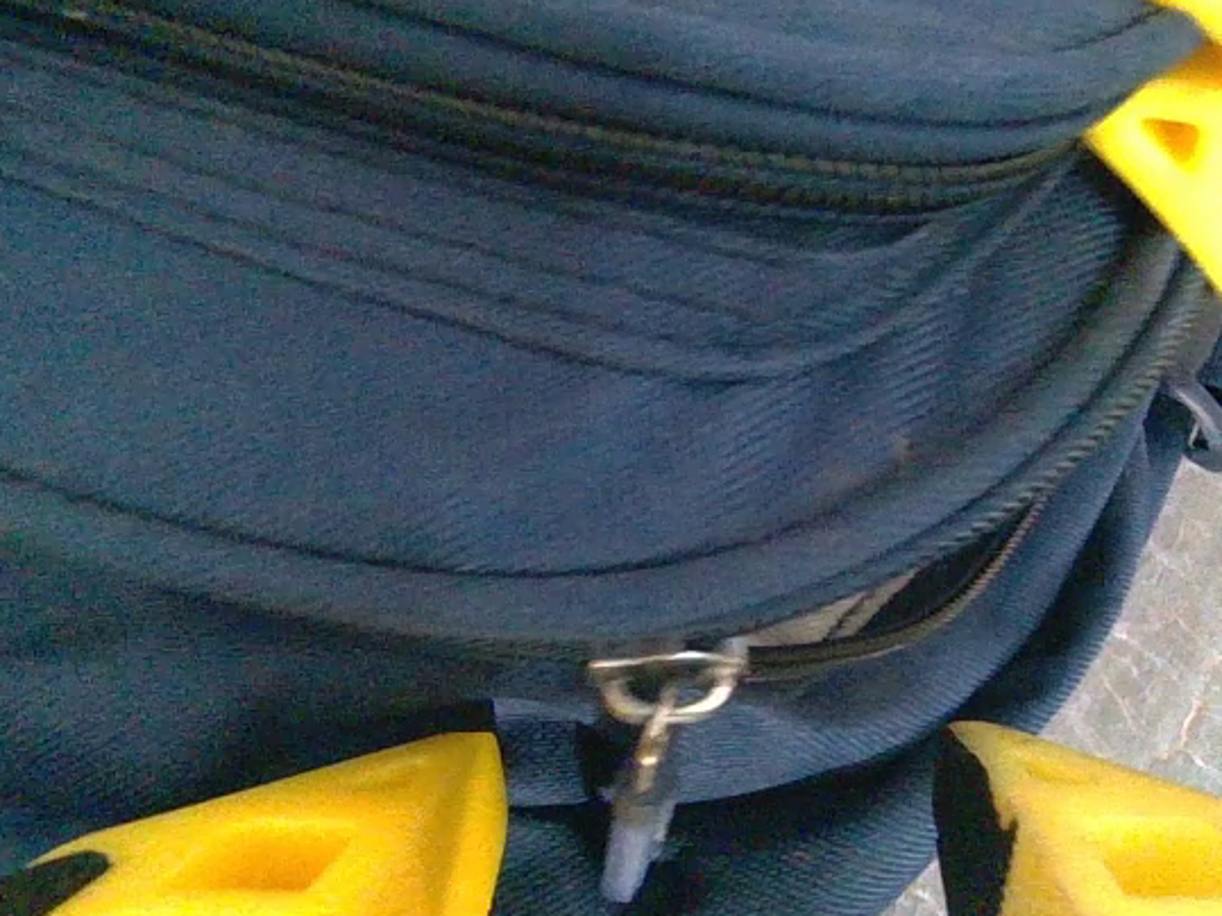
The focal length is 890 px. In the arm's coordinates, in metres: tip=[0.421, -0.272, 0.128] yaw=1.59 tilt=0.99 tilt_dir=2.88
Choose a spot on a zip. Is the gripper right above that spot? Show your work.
Zip: pixel (787, 175)
Where the gripper would land: (504, 838)
Offset right in the picture ≈ -0.012 m (as if seen from straight overhead; perspective puts the point's pixel right of the landing spot)
Offset up in the picture ≈ 0.036 m
Picture right, in the arm's axes = (cos(yaw), sin(yaw)) = (cos(1.59), sin(1.59)) = (-0.019, 1.000)
Picture up, in the arm's axes = (-sin(yaw), cos(yaw)) = (-1.000, -0.019)
Move = offset right × picture right + offset up × picture up = -0.012 × (-0.019, 1.000) + 0.036 × (-1.000, -0.019) = (-0.036, -0.013) m
Target = tip + move = (0.421, -0.272) + (-0.036, -0.013) = (0.385, -0.285) m
Length of the move = √((-0.036)² + (-0.013)²) = 0.038 m
Lined up (within 0.02 m)? 0.038 ≥ 0.02, so no
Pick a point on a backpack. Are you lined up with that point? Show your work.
Backpack: pixel (536, 318)
Where the gripper would land: (504, 838)
Offset right in the picture ≈ -0.027 m (as if seen from straight overhead; perspective puts the point's pixel right of the landing spot)
Offset up in the picture ≈ 0.030 m
Picture right, in the arm's axes = (cos(yaw), sin(yaw)) = (cos(1.59), sin(1.59)) = (-0.019, 1.000)
Picture up, in the arm's axes = (-sin(yaw), cos(yaw)) = (-1.000, -0.019)
Move = offset right × picture right + offset up × picture up = -0.027 × (-0.019, 1.000) + 0.030 × (-1.000, -0.019) = (-0.029, -0.028) m
Target = tip + move = (0.421, -0.272) + (-0.029, -0.028) = (0.392, -0.300) m
Length of the move = √((-0.029)² + (-0.028)²) = 0.040 m
Lined up (within 0.02 m)? 0.040 ≥ 0.02, so no
